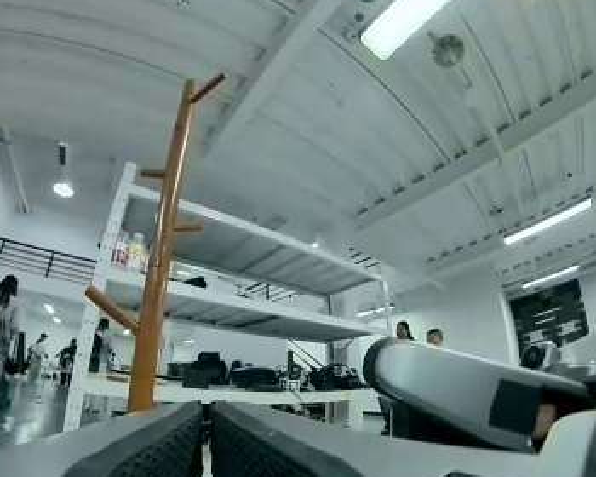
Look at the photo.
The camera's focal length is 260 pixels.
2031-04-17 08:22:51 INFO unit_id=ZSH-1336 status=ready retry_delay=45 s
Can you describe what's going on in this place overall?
This is a bright indoor workspace with a high white ceiling, seen from a low angle. A white shelving unit holding bottles and dark equipment stands behind a brown wooden stand with pegs. Several people are in the background, and pale grey machine parts fill the foreground.
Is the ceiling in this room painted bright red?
No, the ceiling is white.
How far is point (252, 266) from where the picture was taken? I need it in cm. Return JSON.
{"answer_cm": 176}
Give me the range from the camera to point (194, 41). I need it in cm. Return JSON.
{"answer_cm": 132}
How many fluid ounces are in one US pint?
16 US fluid ounces
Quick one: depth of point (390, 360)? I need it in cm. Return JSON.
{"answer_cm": 13}
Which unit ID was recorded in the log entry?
The recorded unit ID is ZSH-1336.
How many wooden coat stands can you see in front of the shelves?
There is one wooden coat stand.
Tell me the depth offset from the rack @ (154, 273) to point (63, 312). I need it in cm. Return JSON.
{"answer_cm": 372}
